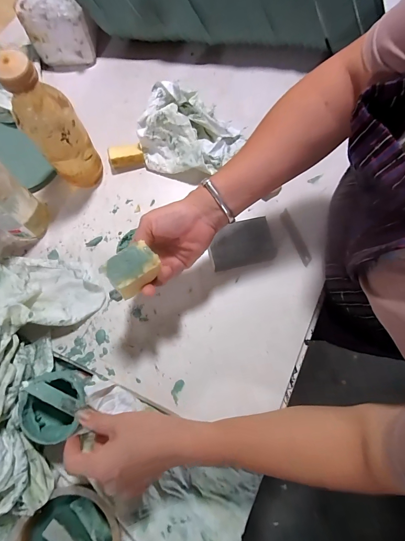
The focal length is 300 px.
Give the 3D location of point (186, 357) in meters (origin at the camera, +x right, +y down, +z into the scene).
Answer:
(-0.023, 0.127, 0.429)

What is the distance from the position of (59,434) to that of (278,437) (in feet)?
0.876

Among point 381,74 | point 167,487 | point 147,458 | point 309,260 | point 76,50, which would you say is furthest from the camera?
point 76,50

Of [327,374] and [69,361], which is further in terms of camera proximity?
[327,374]

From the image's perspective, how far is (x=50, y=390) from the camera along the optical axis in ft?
1.208

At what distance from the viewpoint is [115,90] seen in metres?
0.562

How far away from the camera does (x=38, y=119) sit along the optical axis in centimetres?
36.2

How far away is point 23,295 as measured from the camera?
42.3 cm

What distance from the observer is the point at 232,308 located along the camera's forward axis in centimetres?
45.2

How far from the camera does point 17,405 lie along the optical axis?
37.4cm

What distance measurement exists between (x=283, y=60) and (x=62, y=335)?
2.087 feet

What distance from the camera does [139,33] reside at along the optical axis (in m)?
0.551

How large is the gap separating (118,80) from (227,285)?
0.447 m

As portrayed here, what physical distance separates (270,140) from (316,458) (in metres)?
0.350

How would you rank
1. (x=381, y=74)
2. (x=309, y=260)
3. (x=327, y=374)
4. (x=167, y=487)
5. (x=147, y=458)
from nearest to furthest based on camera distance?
(x=381, y=74) → (x=147, y=458) → (x=167, y=487) → (x=309, y=260) → (x=327, y=374)

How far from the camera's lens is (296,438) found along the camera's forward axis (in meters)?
0.327

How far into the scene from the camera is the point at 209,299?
0.454 m

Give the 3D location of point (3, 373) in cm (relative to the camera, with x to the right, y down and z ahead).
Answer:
(-24.6, 12.8, 37.1)

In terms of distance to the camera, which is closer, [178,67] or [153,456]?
[153,456]

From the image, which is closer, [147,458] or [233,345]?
[147,458]

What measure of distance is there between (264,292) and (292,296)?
0.043 metres

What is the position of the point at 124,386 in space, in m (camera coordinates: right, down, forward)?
(-0.108, 0.163, 0.413)

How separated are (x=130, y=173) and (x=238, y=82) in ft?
0.952
